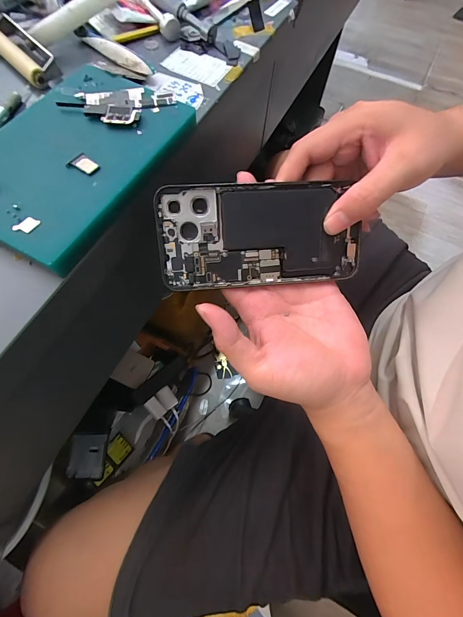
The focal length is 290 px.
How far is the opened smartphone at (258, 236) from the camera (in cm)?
23.1
